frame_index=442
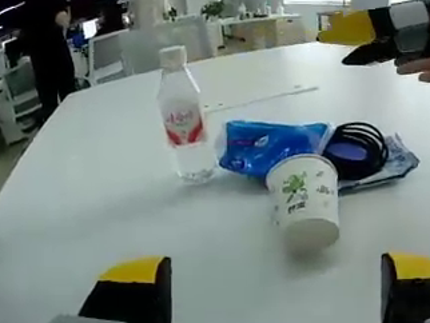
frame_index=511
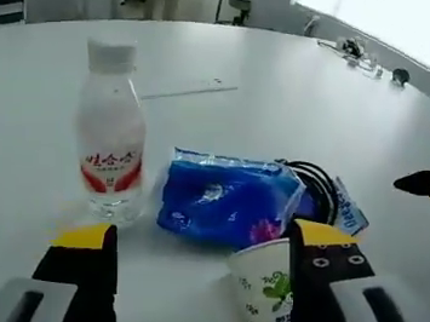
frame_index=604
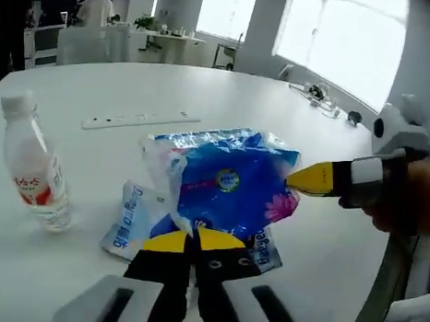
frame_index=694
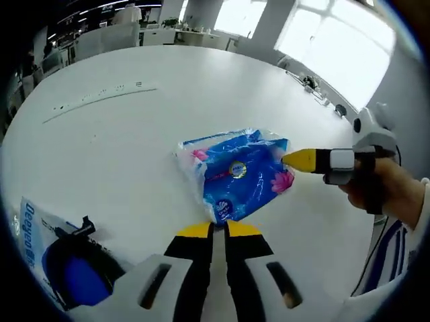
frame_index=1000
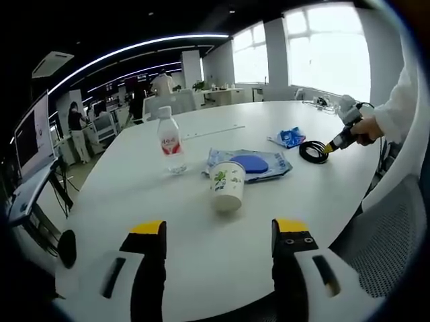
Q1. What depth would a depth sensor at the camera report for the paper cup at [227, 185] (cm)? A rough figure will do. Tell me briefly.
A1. Roughly 23cm.

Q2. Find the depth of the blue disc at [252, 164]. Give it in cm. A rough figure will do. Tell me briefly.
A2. About 36cm.

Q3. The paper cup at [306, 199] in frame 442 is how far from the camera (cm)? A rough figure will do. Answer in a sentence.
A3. That's 23cm.

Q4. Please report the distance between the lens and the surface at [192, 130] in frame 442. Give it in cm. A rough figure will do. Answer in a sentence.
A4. It's about 33cm away.

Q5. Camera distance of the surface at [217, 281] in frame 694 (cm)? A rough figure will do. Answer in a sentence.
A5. The camera is 9cm from the surface at [217, 281] in frame 694.

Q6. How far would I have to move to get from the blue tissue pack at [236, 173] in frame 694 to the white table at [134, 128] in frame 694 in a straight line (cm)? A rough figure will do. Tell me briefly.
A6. About 15cm.

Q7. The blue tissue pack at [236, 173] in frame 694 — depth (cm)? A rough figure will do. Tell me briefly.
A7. Estimated at 15cm.

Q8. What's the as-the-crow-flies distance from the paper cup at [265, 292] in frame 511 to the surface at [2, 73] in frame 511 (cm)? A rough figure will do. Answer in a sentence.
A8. The distance is about 58cm.

